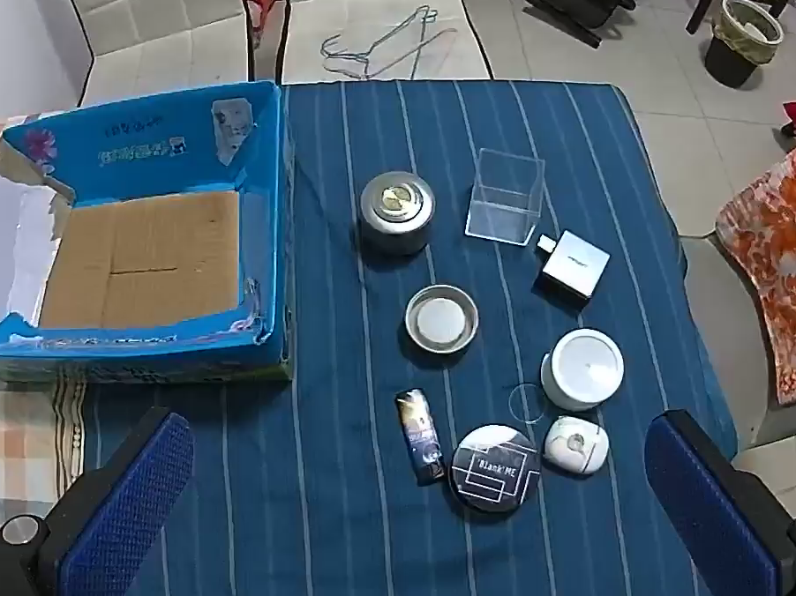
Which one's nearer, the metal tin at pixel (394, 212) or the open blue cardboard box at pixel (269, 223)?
the open blue cardboard box
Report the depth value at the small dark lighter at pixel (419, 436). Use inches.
17.1 inches
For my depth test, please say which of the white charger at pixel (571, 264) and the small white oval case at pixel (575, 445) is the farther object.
the white charger
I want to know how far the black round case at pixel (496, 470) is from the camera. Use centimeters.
40.9 centimeters
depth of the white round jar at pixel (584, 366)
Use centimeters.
44.1 centimeters
